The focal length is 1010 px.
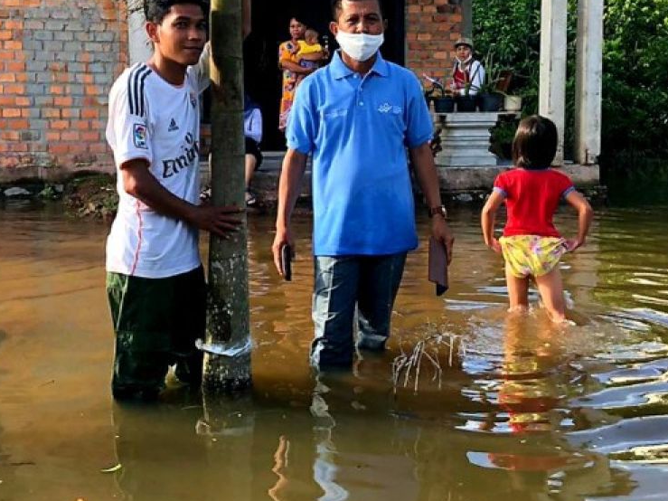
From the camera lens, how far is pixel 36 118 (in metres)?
11.1

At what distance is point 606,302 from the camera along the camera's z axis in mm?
6334

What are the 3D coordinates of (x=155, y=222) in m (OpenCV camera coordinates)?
(-0.70, -0.11, 3.87)

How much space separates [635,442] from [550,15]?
7484mm

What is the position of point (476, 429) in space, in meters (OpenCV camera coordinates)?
(0.55, 0.69, 3.97)

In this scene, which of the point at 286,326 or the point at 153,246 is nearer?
the point at 153,246

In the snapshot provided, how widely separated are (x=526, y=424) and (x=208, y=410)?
126cm

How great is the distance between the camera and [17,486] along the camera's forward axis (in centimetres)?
331

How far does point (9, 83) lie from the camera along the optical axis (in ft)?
36.0

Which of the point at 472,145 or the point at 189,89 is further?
the point at 472,145

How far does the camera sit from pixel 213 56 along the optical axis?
3.98 m

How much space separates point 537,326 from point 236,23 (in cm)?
256

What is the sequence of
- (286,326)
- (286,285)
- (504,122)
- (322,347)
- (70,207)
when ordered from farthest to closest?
(504,122)
(70,207)
(286,285)
(286,326)
(322,347)

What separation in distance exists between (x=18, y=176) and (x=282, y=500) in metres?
8.69

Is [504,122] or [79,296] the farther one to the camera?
[504,122]

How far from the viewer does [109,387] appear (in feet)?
14.4

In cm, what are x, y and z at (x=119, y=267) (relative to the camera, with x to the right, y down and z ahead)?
(-84, 7, 391)

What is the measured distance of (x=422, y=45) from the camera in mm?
12629

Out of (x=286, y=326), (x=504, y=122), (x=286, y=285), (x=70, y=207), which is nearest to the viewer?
(x=286, y=326)

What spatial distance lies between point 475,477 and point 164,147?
65.7 inches

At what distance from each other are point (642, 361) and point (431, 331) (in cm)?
111

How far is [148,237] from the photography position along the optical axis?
3871mm

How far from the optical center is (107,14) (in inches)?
436
